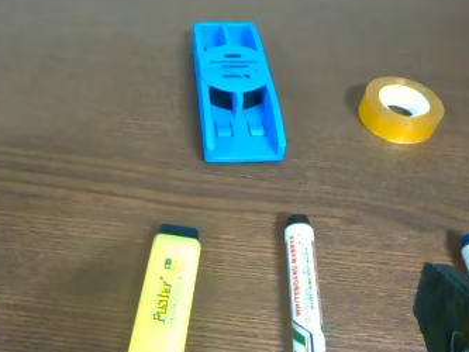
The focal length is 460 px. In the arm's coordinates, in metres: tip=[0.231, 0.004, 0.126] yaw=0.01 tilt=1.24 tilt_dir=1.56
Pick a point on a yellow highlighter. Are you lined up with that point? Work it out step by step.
Yellow highlighter: pixel (165, 309)
Going straight down, the gripper lands: below the image
Error right in the image: about -0.010 m
Error up in the image: about 0.051 m
Image right, in the arm's axes = (cos(yaw), sin(yaw)) = (cos(0.01), sin(0.01)) = (1.000, 0.010)
Image up, in the arm's axes = (-sin(yaw), cos(yaw)) = (-0.010, 1.000)
Move = error right * image right + error up * image up = -0.010 * (1.000, 0.010) + 0.051 * (-0.010, 1.000) = (-0.011, 0.051) m
New position = tip + move = (0.231, 0.004) + (-0.011, 0.051) = (0.220, 0.055) m
Length of the move = sqrt((-0.011)^2 + 0.051^2) = 0.052 m
Lined up (within 0.02 m)? 0.052 >= 0.02, so no
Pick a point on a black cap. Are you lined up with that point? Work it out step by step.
Black cap: pixel (297, 220)
Going straight down, the gripper lands: below the image
Error right in the image: about 0.061 m
Error up in the image: about 0.105 m
Image right, in the arm's axes = (cos(yaw), sin(yaw)) = (cos(0.01), sin(0.01)) = (1.000, 0.010)
Image up, in the arm's axes = (-sin(yaw), cos(yaw)) = (-0.010, 1.000)
Move = error right * image right + error up * image up = 0.061 * (1.000, 0.010) + 0.105 * (-0.010, 1.000) = (0.060, 0.106) m
New position = tip + move = (0.231, 0.004) + (0.060, 0.106) = (0.291, 0.110) m
Length of the move = sqrt(0.060^2 + 0.106^2) = 0.122 m
Lined up (within 0.02 m)? 0.122 >= 0.02, so no
